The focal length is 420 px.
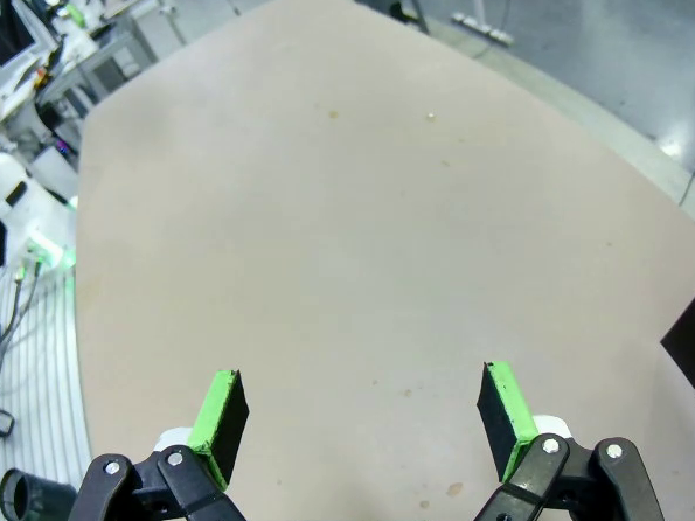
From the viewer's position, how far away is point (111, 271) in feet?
1.542

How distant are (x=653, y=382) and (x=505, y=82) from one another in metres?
0.379

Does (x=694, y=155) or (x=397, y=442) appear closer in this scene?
(x=397, y=442)

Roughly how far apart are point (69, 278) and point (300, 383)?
0.653 meters

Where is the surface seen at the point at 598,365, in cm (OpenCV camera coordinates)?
(18.3, 7.5, 26.6)

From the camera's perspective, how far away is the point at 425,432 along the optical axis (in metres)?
0.278

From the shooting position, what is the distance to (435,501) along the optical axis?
24.9cm

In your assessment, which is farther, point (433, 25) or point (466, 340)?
point (433, 25)

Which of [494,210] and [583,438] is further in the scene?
[494,210]

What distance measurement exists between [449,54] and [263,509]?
1.873 feet

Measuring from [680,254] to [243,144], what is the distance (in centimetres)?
50.8

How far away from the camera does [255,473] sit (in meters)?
0.292

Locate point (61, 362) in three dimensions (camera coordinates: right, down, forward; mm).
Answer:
(-498, 177, 608)

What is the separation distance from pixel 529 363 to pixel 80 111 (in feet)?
8.500

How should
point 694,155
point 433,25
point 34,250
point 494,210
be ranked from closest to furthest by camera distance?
point 494,210 → point 34,250 → point 694,155 → point 433,25

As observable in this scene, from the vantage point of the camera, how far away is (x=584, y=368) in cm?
26.8

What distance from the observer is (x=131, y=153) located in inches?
24.42

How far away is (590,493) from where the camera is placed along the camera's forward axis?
8.2cm

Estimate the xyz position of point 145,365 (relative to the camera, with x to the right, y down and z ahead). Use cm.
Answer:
(-19.8, 10.2, 37.6)

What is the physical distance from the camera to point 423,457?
0.880ft

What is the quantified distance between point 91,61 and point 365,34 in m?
1.767

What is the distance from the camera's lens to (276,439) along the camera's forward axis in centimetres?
30.4

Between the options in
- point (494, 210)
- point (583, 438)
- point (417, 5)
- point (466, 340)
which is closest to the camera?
point (583, 438)
